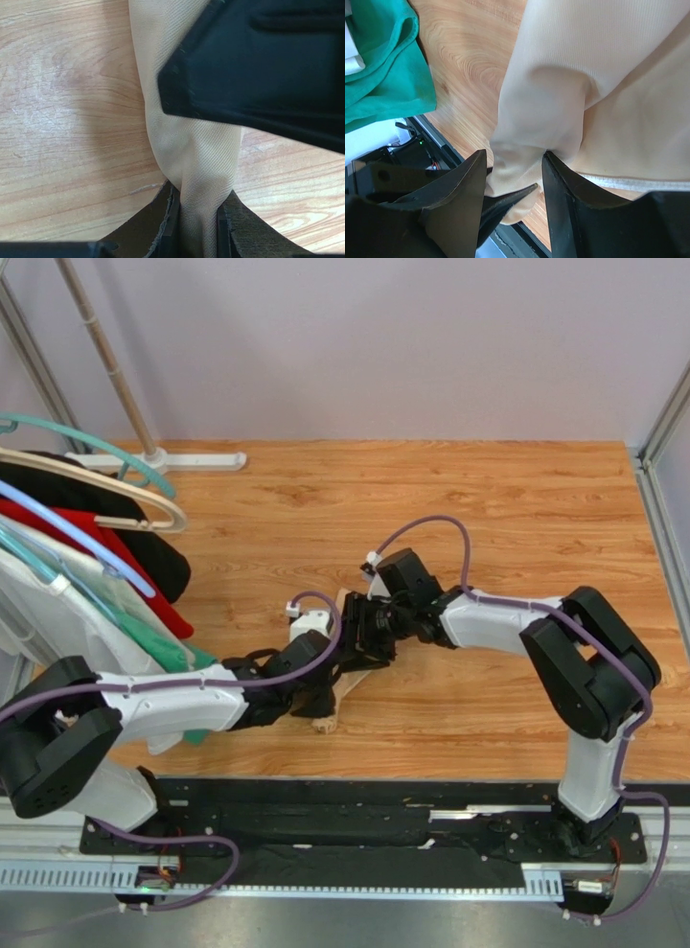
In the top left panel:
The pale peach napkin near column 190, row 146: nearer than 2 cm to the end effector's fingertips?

no

